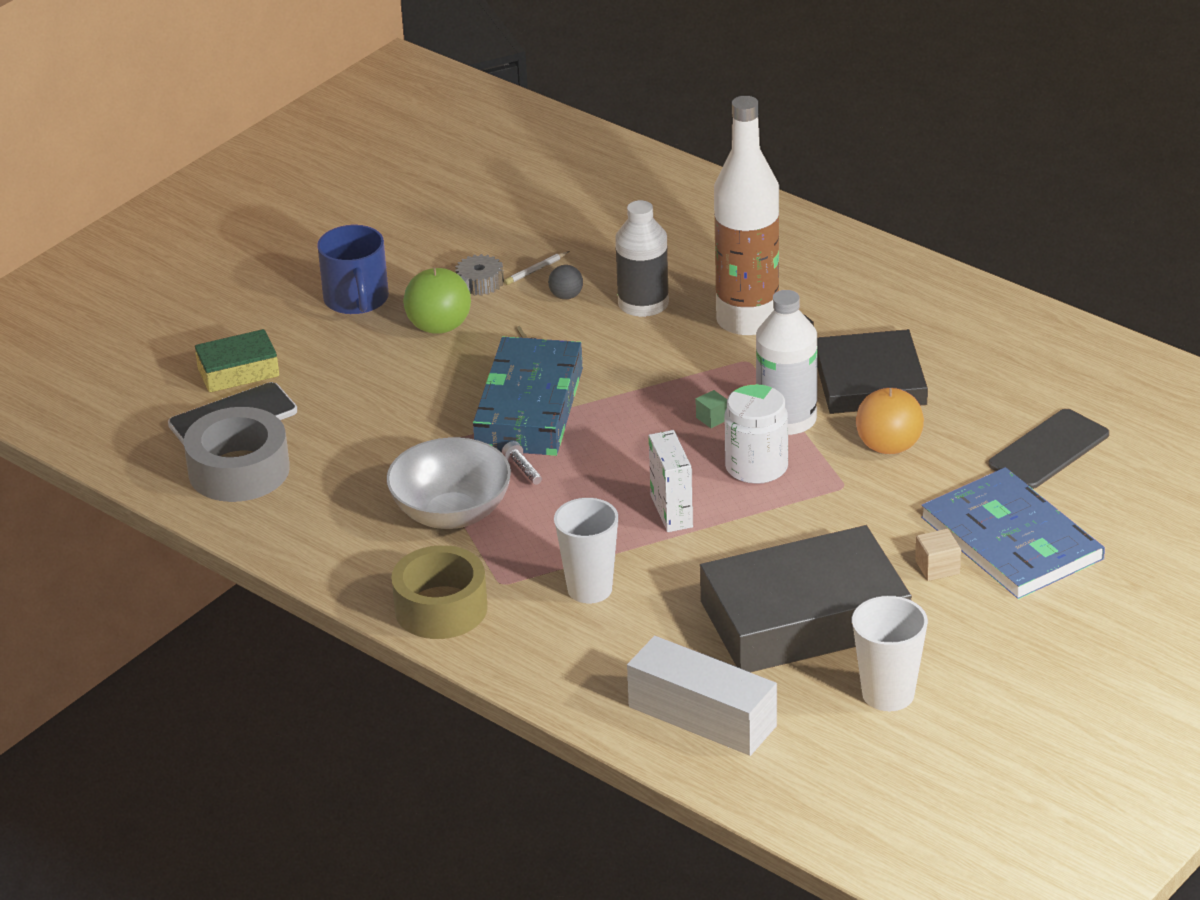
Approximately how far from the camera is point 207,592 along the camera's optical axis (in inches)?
180.25

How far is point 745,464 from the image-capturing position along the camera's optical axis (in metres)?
3.600

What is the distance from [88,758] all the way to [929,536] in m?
1.396

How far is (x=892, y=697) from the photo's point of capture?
129.72 inches

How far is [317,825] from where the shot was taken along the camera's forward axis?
4.218m

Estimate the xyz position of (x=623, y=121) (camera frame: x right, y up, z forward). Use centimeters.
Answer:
(4.1, 57.2, 559.5)

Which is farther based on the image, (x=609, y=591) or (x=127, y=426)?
(x=127, y=426)

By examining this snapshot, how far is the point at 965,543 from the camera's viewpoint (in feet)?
11.484

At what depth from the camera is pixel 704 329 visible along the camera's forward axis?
386.6cm

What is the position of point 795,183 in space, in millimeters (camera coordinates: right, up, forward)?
(330, 449, 5415)

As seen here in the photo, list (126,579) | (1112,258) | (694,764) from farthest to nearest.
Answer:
1. (1112,258)
2. (126,579)
3. (694,764)

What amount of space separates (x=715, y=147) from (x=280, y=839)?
178.0cm

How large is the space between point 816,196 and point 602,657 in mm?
2119

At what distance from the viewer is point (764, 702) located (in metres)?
3.252

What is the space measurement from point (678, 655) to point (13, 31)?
1208mm

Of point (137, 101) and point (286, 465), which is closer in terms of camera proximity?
point (286, 465)

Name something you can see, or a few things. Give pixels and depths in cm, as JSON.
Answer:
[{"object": "box", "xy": [529, 394], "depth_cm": 370.4}]

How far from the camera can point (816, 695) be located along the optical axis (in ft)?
10.935
